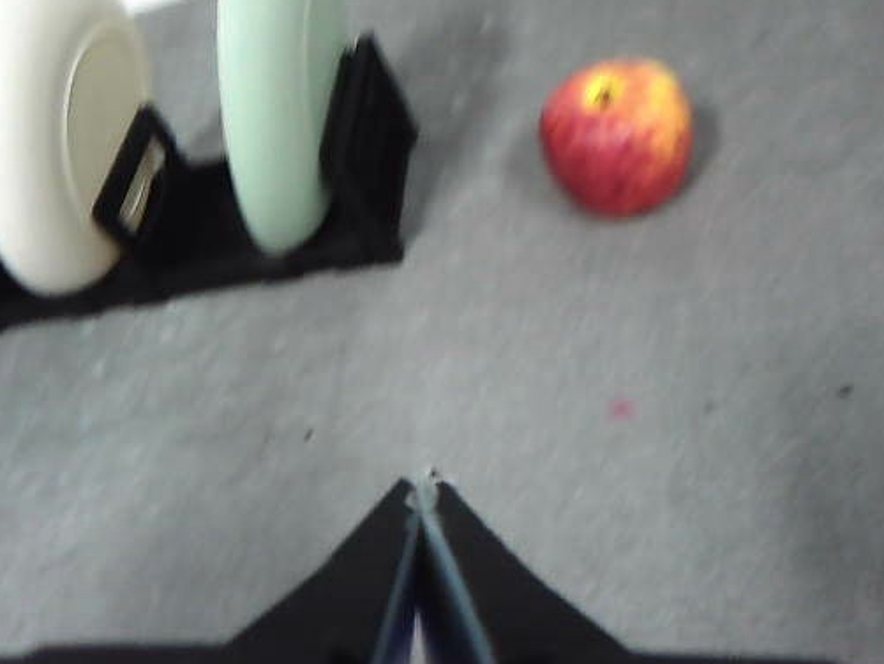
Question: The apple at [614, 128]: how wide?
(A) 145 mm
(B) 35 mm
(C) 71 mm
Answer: (C)

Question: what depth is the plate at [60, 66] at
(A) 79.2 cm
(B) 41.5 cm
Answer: (B)

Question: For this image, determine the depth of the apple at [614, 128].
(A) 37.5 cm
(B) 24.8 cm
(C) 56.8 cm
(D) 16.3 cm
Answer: (A)

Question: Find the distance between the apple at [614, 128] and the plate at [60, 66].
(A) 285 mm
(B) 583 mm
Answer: (A)

